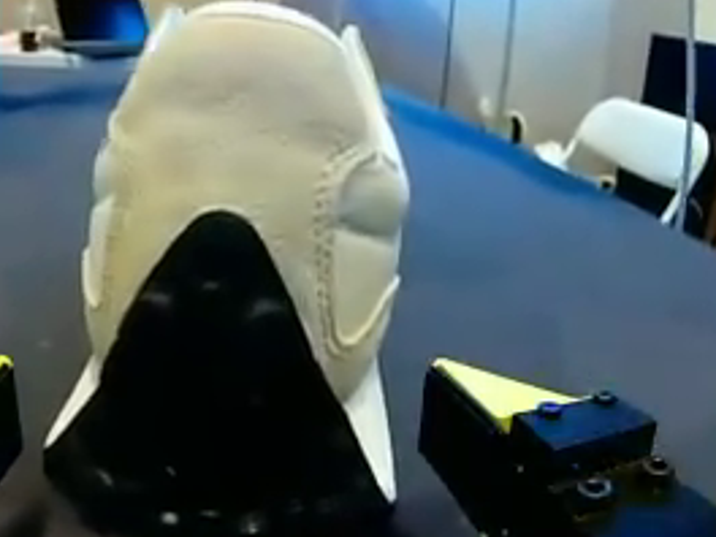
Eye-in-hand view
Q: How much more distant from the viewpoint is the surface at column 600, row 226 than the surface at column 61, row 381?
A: That's about 239 mm.
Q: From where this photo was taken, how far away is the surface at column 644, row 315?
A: Its depth is about 278 mm.
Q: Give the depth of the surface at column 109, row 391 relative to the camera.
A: The camera is 106 mm from the surface at column 109, row 391.
